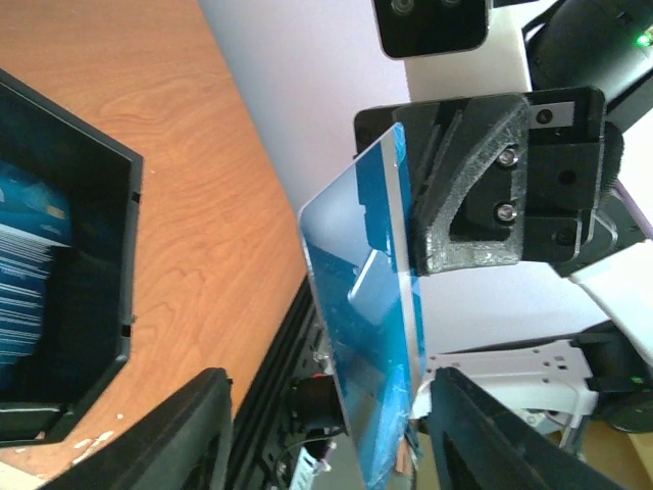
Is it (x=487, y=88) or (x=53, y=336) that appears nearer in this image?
(x=487, y=88)

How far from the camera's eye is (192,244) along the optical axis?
424 millimetres

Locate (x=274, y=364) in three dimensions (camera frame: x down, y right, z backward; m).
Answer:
(0.153, -0.062, -0.513)

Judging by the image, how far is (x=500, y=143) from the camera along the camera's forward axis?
0.134 m

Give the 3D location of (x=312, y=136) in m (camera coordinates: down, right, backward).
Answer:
(-0.184, -0.018, -0.670)

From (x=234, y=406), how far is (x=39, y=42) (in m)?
0.372

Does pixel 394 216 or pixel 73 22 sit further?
pixel 73 22

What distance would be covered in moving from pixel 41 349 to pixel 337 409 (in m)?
0.319

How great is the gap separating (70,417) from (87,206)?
13.5cm

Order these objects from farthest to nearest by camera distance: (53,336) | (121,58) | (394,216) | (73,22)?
(121,58), (73,22), (53,336), (394,216)

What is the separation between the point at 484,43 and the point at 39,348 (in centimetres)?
28.9

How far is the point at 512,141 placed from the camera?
0.139 metres

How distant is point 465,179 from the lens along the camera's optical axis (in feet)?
0.402

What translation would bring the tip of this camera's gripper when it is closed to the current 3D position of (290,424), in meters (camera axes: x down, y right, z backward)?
(0.184, -0.042, -0.394)

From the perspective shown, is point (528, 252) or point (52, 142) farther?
point (52, 142)

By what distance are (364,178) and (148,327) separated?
0.315 meters

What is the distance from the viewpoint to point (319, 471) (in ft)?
1.749

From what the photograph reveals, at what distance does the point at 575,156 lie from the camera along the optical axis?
15.3 centimetres

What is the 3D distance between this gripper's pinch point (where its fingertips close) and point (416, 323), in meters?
0.037

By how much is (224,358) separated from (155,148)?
0.232 meters

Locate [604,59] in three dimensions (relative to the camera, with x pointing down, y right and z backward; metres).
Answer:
(-0.090, 0.136, -0.191)

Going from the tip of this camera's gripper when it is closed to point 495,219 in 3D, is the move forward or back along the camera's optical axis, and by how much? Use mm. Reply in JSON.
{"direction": "forward", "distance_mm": 59}

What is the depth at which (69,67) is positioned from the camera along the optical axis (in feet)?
1.105

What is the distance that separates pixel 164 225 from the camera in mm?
394

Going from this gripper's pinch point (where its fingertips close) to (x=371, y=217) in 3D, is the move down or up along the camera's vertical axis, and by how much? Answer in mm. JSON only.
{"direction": "up", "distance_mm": 41}

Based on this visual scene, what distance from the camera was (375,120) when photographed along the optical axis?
174mm

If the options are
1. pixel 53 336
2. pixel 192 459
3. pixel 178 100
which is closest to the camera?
pixel 192 459
